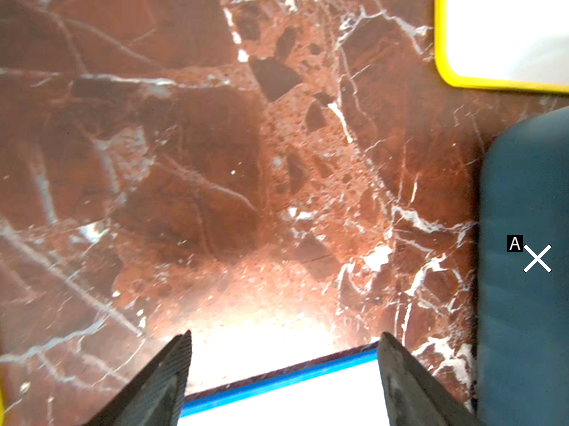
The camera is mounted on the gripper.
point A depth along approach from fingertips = 57 mm
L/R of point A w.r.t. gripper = right
